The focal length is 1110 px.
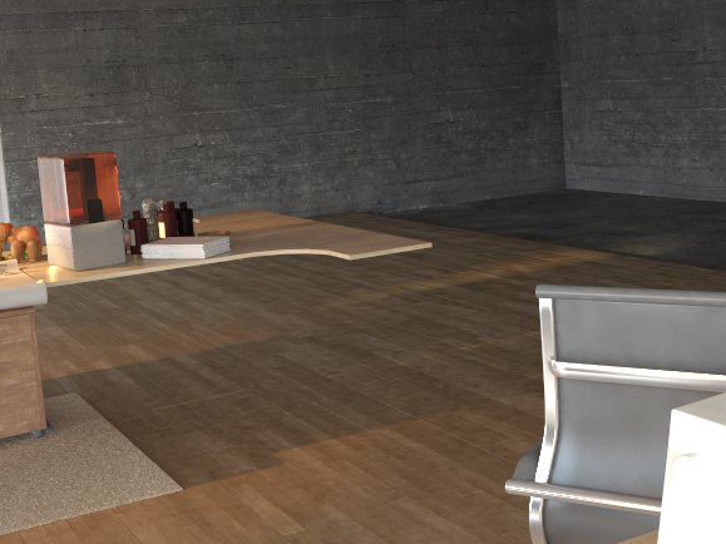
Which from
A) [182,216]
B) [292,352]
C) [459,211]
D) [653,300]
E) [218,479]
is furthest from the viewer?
[459,211]

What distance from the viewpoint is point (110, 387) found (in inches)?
216

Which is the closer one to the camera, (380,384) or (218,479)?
(218,479)

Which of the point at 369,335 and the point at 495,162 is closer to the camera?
the point at 369,335

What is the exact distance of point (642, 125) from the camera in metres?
12.0

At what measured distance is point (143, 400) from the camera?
5231 millimetres

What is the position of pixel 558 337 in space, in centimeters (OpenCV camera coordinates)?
(37, 12, 209)

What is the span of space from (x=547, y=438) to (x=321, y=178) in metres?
9.79

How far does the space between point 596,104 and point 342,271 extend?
18.1 ft

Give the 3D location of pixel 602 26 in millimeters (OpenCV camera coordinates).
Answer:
(2704, -2764, 12297)

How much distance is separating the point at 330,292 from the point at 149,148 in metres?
4.11

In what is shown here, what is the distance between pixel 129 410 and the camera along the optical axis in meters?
5.08

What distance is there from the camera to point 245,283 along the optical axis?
806 centimetres

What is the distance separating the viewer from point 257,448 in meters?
4.44

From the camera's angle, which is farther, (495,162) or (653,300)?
(495,162)

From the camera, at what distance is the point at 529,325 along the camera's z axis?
6135 mm

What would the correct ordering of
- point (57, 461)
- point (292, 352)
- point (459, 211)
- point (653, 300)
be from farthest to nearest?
point (459, 211) → point (292, 352) → point (57, 461) → point (653, 300)

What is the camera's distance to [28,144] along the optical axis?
10331 mm

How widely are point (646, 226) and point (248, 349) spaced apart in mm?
5028

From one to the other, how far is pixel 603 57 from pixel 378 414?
8.62m

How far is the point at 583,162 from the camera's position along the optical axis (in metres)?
13.0

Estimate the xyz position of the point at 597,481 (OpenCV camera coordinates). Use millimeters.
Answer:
(435, 388, 2076)

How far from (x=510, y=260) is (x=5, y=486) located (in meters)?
4.79
